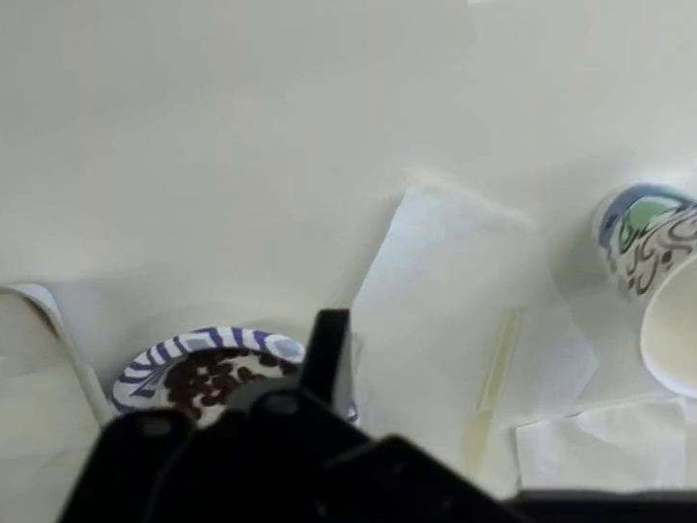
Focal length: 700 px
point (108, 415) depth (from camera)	40.6 cm
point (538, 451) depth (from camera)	48.1 cm
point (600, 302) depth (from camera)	43.1 cm
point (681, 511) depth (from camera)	9.0 cm
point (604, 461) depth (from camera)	48.5 cm
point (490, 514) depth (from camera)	8.2 cm
